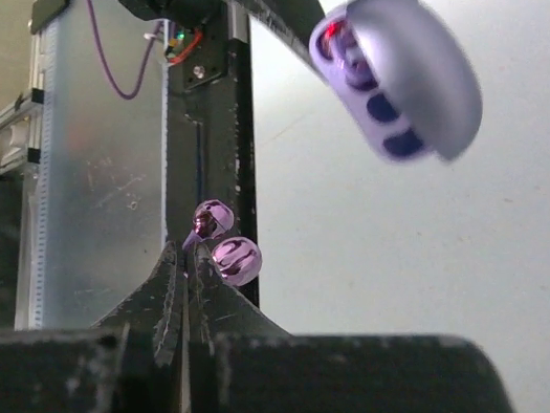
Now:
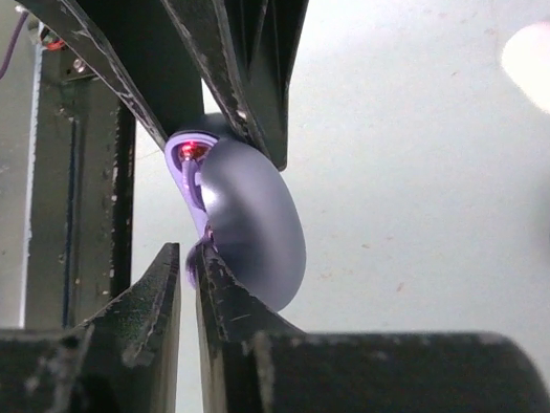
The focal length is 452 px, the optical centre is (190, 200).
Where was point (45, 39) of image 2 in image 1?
[169, 56]
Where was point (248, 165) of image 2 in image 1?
moved
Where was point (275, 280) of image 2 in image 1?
moved
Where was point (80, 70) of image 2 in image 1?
[200, 76]
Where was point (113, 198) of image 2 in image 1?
[237, 189]
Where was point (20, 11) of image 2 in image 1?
[147, 37]
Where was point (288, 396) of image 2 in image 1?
on the gripper
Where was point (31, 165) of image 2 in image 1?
[164, 169]
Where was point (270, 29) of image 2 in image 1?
moved
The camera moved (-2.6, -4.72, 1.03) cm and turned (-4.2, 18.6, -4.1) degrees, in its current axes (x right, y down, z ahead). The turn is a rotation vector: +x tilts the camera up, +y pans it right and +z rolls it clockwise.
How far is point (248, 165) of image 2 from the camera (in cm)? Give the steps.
Same point in image 1: it moved, so can't triangulate
Depth by eye: about 12.8 cm
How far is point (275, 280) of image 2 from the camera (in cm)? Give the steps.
Same point in image 1: it moved, so can't triangulate
Depth by eye: about 13.4 cm
